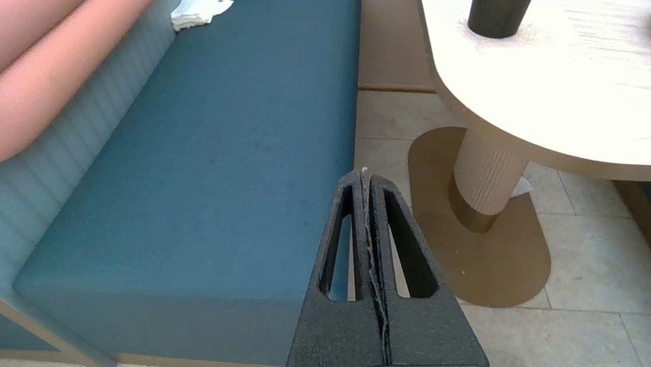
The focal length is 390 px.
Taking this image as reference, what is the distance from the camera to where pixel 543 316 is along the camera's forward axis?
97.9 cm

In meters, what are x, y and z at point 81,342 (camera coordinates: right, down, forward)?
(-0.524, 0.342, 0.804)

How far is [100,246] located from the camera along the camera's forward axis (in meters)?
0.661

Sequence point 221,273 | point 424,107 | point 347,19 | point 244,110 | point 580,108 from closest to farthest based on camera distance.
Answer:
point 580,108 < point 221,273 < point 244,110 < point 347,19 < point 424,107

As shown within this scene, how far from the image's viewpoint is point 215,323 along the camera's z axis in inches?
26.33

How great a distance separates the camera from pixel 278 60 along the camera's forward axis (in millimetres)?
1019

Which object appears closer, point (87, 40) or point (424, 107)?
point (87, 40)

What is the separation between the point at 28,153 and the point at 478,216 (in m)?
1.083

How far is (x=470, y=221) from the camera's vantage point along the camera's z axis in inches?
45.60

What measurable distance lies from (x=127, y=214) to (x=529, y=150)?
65.9 centimetres

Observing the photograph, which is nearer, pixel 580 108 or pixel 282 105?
pixel 580 108

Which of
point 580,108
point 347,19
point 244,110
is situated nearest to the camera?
point 580,108

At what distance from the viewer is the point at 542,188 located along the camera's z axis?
126.0 centimetres

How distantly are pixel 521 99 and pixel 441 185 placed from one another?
3.000 ft

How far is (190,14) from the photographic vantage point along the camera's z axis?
115.9cm

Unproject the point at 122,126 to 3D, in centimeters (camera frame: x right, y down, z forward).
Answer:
(-45.7, -12.8, 86.8)

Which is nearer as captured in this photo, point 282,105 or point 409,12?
point 282,105

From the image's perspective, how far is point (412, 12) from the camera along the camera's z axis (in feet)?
4.764

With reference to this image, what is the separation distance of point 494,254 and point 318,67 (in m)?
0.730

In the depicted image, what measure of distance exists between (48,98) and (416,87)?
4.614ft

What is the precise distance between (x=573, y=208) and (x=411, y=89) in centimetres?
81.7

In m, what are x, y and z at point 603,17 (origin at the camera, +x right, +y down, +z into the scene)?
(0.375, -0.223, 0.517)

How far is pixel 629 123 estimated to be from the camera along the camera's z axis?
1.252 feet
